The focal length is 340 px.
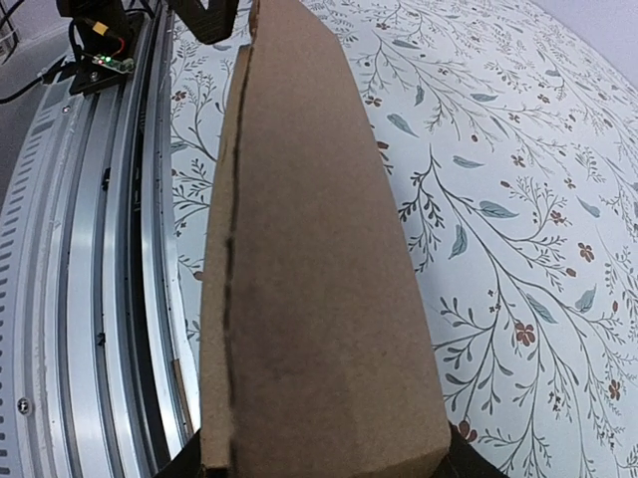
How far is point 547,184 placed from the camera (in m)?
0.235

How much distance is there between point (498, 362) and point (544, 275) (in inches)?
2.88

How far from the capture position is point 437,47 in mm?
334

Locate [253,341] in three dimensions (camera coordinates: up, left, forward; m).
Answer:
(-0.021, 0.013, 0.064)

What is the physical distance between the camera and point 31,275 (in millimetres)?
177

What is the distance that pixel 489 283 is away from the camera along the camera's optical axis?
0.624ft

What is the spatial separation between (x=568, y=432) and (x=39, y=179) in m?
0.429

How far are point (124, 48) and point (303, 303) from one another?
1.283ft

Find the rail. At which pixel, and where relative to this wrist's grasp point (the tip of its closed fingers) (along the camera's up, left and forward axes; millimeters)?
[91, 300], offset (14, 142, 81)

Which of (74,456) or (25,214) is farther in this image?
(25,214)

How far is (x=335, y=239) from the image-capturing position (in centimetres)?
8.2

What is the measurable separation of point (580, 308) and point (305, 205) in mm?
213

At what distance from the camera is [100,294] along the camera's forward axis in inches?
6.98

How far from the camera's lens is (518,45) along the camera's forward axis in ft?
1.213

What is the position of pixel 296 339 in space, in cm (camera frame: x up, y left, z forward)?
(-2.1, 0.5, 6.6)

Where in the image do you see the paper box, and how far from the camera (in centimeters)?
[310, 280], 7.4 centimeters

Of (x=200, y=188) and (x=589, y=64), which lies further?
(x=589, y=64)

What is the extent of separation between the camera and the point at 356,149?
0.336ft

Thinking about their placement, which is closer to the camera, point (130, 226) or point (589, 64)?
point (130, 226)
